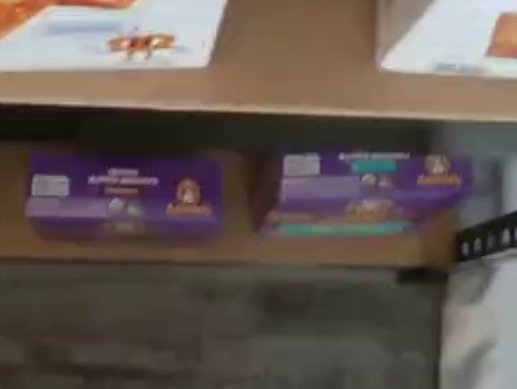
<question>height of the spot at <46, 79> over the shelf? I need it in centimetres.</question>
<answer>0.0 cm.</answer>
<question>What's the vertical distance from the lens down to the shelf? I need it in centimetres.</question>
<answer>30.8 cm.</answer>
